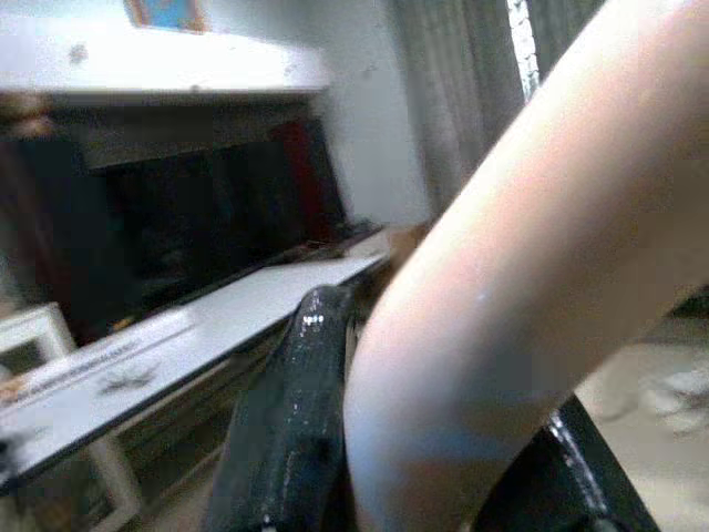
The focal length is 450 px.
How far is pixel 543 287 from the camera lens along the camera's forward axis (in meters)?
0.062

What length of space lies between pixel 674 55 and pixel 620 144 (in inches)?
0.45

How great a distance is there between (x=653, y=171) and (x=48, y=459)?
3.337 feet

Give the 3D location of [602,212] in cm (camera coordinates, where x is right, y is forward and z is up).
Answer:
(3.2, 5.7, 0.6)

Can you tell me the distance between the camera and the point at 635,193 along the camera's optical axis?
56 mm

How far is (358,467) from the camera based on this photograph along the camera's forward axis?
61 mm

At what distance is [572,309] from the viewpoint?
0.063 m

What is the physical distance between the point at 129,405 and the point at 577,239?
103.6 centimetres

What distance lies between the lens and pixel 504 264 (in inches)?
2.51

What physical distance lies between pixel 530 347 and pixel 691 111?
35 mm

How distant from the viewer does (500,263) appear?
0.064m

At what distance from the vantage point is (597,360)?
0.226ft

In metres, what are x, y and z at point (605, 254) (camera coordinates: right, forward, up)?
(0.033, 0.059, 0.001)

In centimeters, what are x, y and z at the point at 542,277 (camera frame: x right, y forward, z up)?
(2.6, 6.2, -0.2)

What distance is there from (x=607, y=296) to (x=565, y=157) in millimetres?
20

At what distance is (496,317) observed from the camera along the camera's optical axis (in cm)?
6.5

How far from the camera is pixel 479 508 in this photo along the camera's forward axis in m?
0.065

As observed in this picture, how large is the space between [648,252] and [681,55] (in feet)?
0.077
